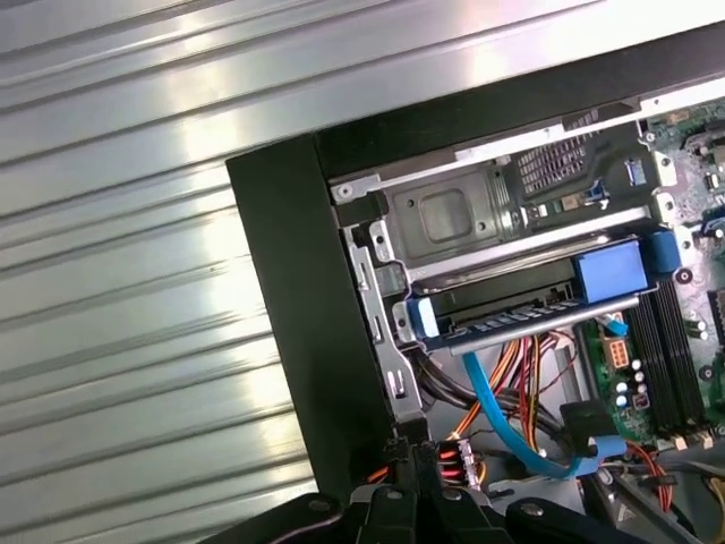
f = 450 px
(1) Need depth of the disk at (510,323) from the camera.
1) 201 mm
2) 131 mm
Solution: 1
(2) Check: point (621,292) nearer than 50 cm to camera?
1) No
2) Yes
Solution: 2
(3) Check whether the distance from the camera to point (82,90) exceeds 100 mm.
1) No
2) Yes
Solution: 2
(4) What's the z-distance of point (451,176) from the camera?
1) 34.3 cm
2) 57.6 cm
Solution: 1
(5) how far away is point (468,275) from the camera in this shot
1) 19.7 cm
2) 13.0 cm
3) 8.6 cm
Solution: 1
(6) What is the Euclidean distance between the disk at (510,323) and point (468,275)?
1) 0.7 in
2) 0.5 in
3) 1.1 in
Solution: 3
